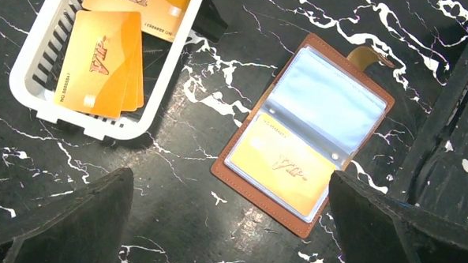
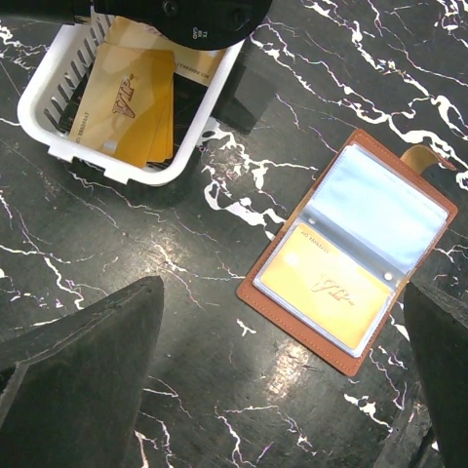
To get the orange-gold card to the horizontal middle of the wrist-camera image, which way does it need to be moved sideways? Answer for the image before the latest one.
right
